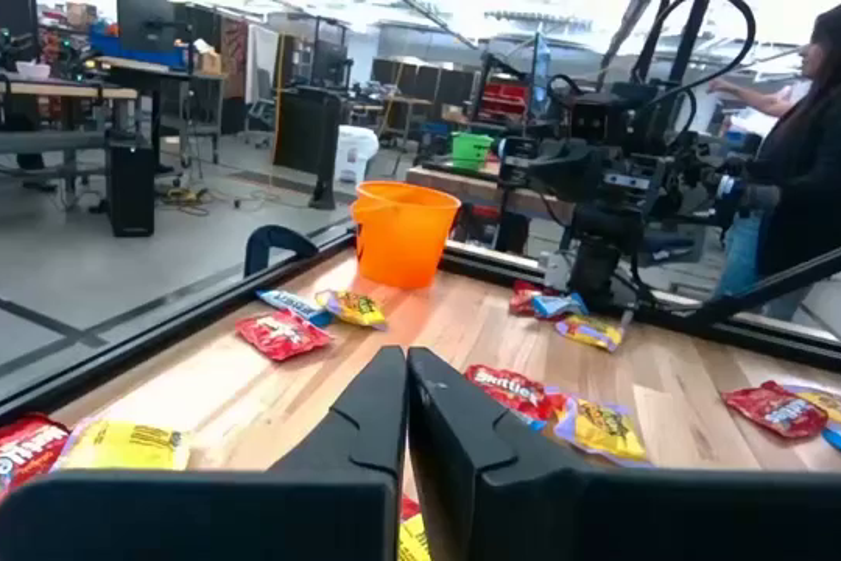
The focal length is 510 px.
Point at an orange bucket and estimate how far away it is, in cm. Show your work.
Location: (402, 212)
Opposite edges: (352, 218), (442, 248)
Size in the image = sqrt((442 - 352)**2 + (248 - 218)**2) = 95 px
Physical size ~ 12.9 cm
Distance = focal length * physical size / size in the image = 510 * 12.9 / 95 = 69.3 cm
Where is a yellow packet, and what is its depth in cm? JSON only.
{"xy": [119, 444], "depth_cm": 31.2}
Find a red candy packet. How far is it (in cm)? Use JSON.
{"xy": [11, 458], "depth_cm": 28.8}
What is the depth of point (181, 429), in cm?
35.7
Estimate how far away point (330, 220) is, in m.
4.293
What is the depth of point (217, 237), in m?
3.499
